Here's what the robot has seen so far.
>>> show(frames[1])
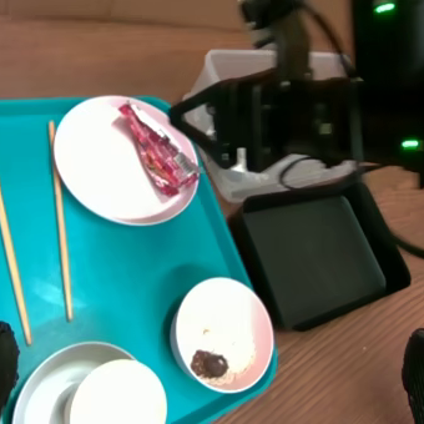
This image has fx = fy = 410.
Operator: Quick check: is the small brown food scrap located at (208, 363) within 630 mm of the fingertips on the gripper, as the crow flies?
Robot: Yes.
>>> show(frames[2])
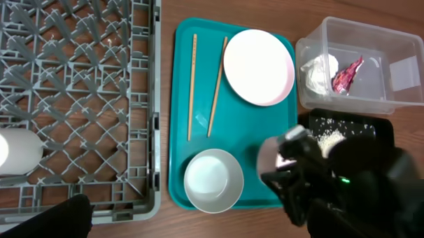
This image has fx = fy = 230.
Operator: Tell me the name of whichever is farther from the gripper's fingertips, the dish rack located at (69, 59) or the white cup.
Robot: The dish rack.
